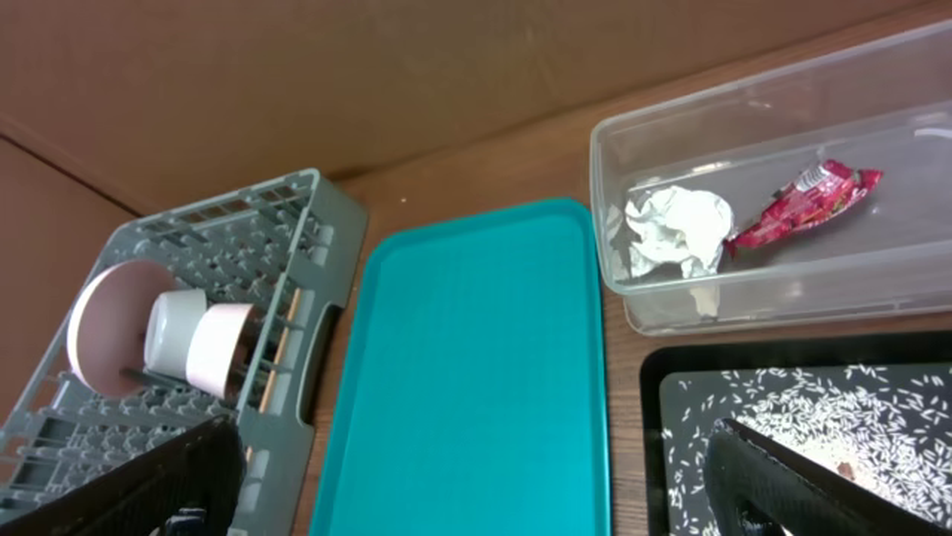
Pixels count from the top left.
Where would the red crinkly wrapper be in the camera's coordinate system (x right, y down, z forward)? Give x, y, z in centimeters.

[31.5, -7.1, 42.0]

